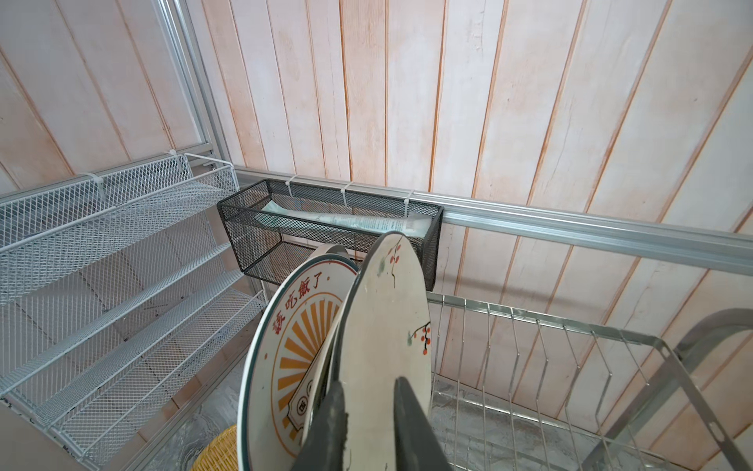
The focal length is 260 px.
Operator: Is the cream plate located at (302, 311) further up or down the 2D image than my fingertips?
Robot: Up
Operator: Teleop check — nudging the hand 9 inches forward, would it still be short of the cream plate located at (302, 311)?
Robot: No
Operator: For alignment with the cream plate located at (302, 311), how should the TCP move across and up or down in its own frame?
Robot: Left: 1.9 inches, then down: 1.6 inches
